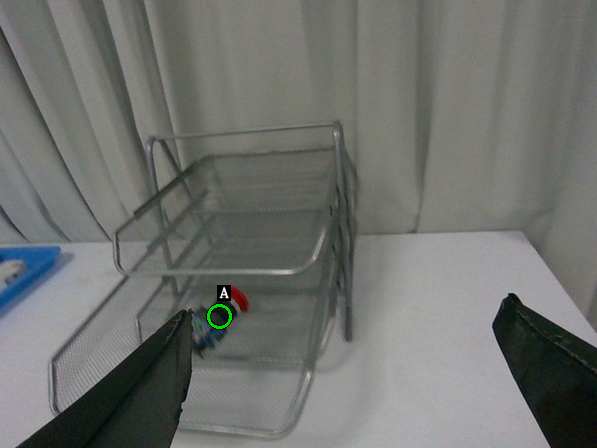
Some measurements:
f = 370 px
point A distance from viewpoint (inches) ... 15.1
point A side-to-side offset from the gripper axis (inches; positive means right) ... -3.6
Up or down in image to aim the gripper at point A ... down
